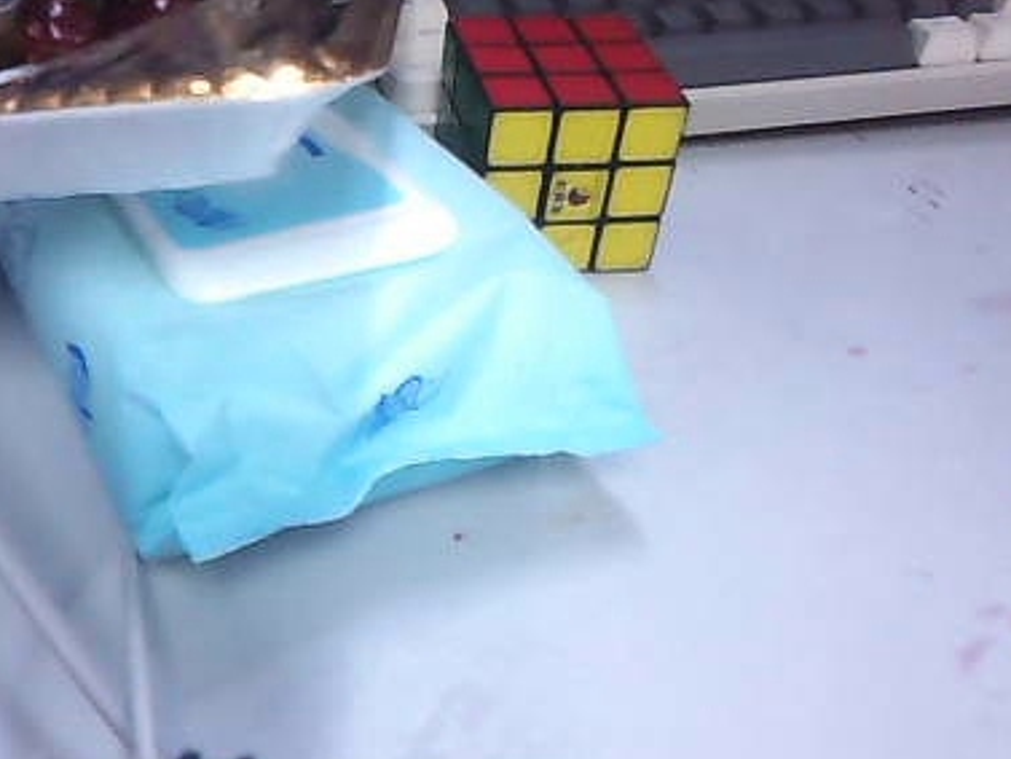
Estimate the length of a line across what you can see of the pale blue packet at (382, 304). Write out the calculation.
Real size ≈ 11.4 cm
Edges: (72, 402), (558, 249)
Apparent size = √((558 - 72)² + (402 - 249)²) = 510 px
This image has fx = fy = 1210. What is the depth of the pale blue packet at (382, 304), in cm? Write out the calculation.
Distance from the camera = focal length × real size / apparent size = 1210 × 11.4 / 510 = 27.0 cm
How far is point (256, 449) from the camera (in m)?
0.24
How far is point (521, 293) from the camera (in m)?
0.27
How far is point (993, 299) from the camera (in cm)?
34.9
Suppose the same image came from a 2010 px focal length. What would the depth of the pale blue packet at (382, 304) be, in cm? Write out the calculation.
Distance from the camera = focal length × real size / apparent size = 2010 × 11.4 / 510 = 44.9 cm
